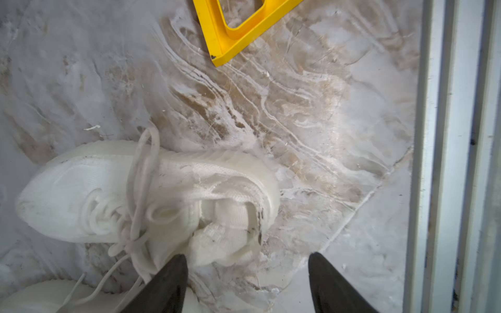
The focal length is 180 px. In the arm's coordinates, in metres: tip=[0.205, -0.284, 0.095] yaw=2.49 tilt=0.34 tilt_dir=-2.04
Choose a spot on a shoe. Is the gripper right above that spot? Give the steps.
Shoe: at (145, 198)
Going straight down, the gripper lands at: (249, 235)
Gap right in the picture ≈ -0.079 m
Gap up in the picture ≈ 0.021 m
Picture right, in the arm's axes = (cos(yaw), sin(yaw)) = (cos(2.49), sin(2.49)) = (-0.795, 0.606)
Picture up, in the arm's axes = (-sin(yaw), cos(yaw)) = (-0.606, -0.795)
Move = gap right × picture right + gap up × picture up = -0.079 × (-0.795, 0.606) + 0.021 × (-0.606, -0.795) = (0.050, -0.065) m
Goal = tip + move = (0.205, -0.284) + (0.050, -0.065) = (0.255, -0.349) m
Length of the move = √(0.050² + (-0.065)²) = 0.082 m
Lined up (within 0.02 m)? 0.082 ≥ 0.02, so no
